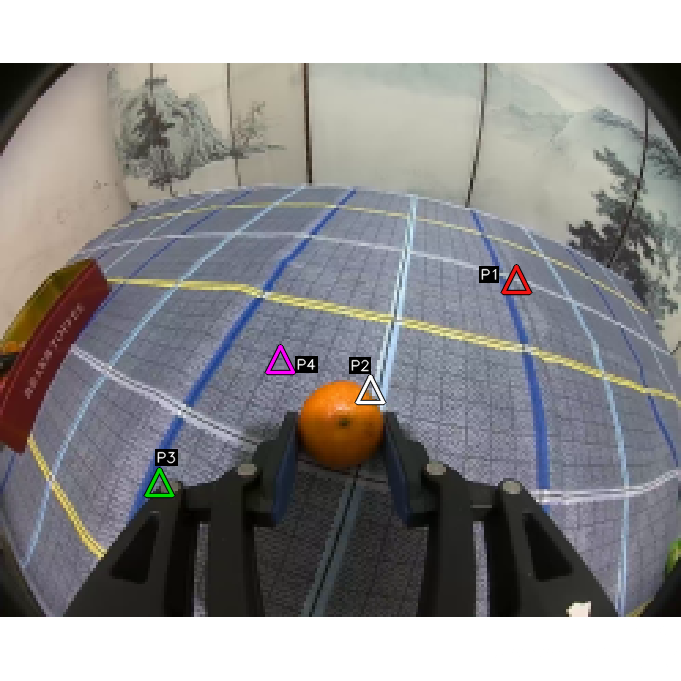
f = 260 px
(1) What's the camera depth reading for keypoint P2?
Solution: 145 mm
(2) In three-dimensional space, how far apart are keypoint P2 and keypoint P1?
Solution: 214 mm
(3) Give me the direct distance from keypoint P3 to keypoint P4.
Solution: 105 mm
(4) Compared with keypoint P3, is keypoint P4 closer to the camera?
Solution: no
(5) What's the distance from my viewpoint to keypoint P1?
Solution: 225 mm
